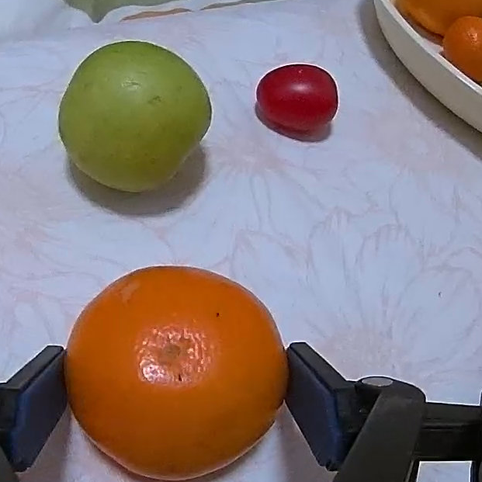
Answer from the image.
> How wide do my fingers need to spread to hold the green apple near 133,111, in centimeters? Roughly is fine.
Roughly 5 cm
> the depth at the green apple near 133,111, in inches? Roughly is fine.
Roughly 7 in
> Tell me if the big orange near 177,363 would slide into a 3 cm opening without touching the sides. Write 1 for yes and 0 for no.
0
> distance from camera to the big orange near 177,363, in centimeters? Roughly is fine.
Roughly 13 cm
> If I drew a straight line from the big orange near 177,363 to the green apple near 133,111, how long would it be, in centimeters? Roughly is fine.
Roughly 9 cm
